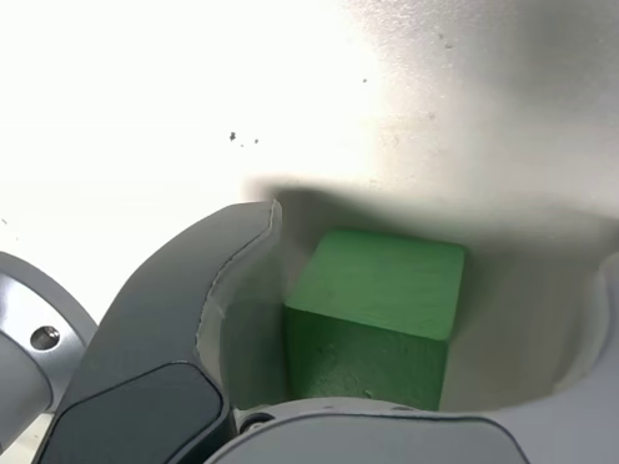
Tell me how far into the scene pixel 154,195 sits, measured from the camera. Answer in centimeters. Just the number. 16.8
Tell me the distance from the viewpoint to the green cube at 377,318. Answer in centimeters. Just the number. 11.4
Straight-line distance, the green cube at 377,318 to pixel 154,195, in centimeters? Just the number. 9.4
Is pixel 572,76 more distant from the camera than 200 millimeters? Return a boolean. False
